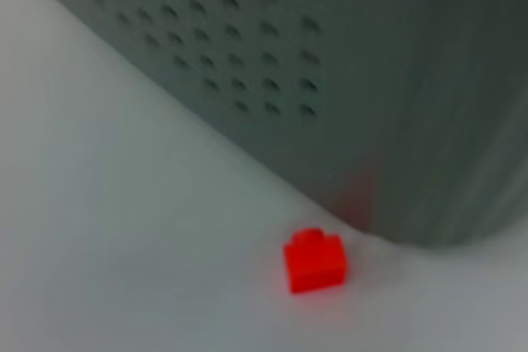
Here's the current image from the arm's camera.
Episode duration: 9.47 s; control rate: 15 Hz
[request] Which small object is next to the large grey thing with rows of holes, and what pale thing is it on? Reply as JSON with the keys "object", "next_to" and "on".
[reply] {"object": "small red block", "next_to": "large grey thing with rows of holes", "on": "pale surface"}
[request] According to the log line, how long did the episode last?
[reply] 9.47 s
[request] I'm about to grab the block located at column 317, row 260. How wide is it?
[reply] ~0.016 m
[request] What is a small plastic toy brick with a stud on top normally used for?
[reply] Building things by snapping bricks together
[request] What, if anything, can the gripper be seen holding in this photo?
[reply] Nothing visible
